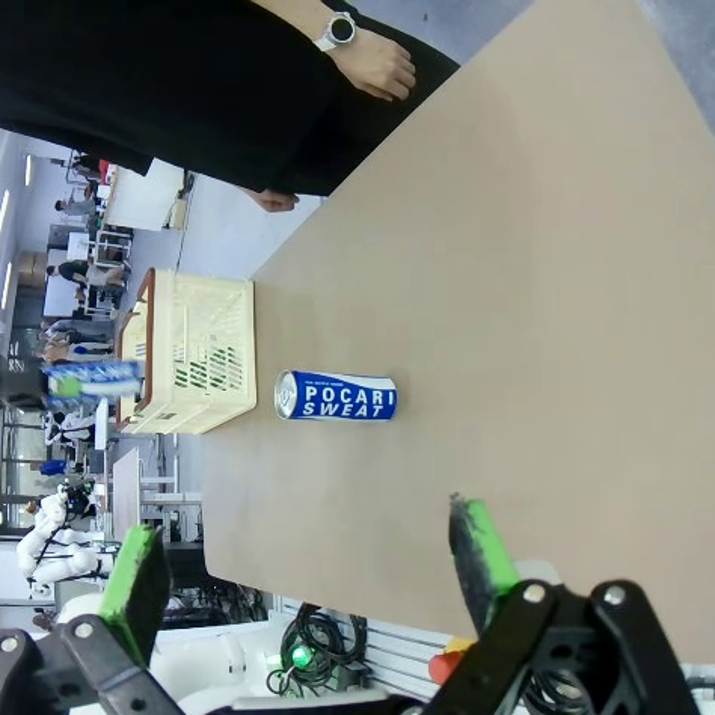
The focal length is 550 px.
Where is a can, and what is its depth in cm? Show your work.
Pixel: (337, 395)
Endpoints: (336, 374), (336, 420)
Apparent span = 420 - 374 = 46 px
Physical span ~ 4.9 cm
Depth = focal length * physical span / apparent span = 550 * 4.9 / 46 = 58.6 cm
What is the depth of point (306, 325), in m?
0.832
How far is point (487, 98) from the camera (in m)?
0.502
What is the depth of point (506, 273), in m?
0.501
